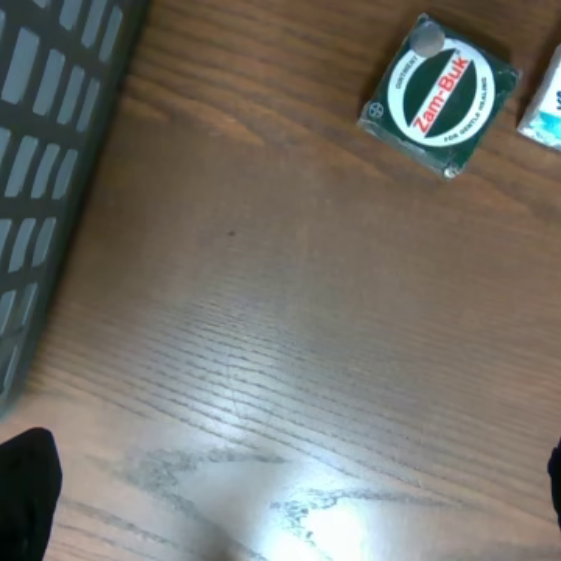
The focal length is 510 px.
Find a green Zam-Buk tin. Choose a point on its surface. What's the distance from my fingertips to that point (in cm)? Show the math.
Where the fingertips would meet: pixel (295, 460), depth ≈ 9.5 cm
Green Zam-Buk tin: pixel (446, 86), depth ≈ 26.3 cm
Forward = object depth - fingertip depth = 26.3 - 9.5 = 16.8 cm
Right of the fingertips ≈ 7.7 cm
Down from the fingertips ≈ -13.6 cm
Total distance = √(forward² + right² + down²) = √(16.8² + 7.7² + (-13.6)²) = 22.9 cm
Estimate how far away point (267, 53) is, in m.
0.29
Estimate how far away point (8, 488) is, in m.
0.08
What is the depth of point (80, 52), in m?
0.22
